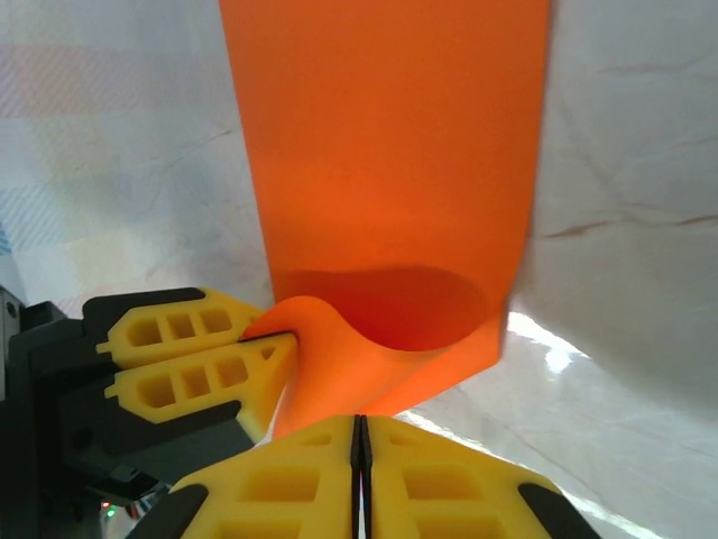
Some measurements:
Input: How far is the surface at (45,216) from me, looking through this camera, in inches?
Output: That's 15.3 inches.
Input: How far is the surface at (139,338) from me, looking through this camera, in inches?
Output: That's 5.8 inches.
Input: How far is the surface at (199,193) from me, looking through this camera, in inches?
Output: That's 7.6 inches.
Input: How far is the surface at (678,221) from me, looking through this camera, in inches?
Output: That's 3.1 inches.
Input: How far is the surface at (516,311) from me, looking through this camera, in inches?
Output: That's 4.2 inches.
Input: How far is the surface at (536,103) from me, looking through this camera, in inches?
Output: That's 3.5 inches.
